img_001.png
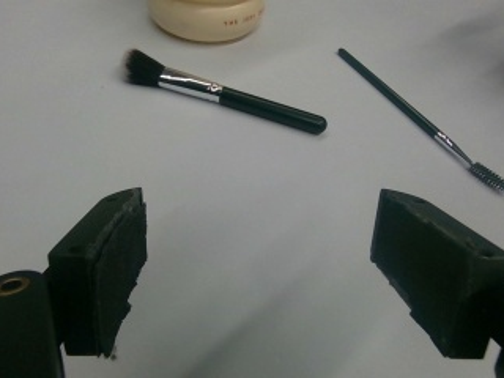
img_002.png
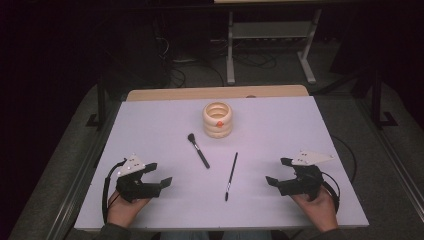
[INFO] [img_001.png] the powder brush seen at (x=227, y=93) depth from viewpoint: 23.8 cm
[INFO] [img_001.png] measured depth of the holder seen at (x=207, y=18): 26.6 cm
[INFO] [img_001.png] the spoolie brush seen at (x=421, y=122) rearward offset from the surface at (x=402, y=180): 3.4 cm
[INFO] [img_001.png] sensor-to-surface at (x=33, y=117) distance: 21.0 cm
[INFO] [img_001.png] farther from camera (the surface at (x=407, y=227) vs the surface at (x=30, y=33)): the surface at (x=30, y=33)
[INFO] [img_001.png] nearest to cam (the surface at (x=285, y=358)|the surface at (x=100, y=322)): the surface at (x=100, y=322)
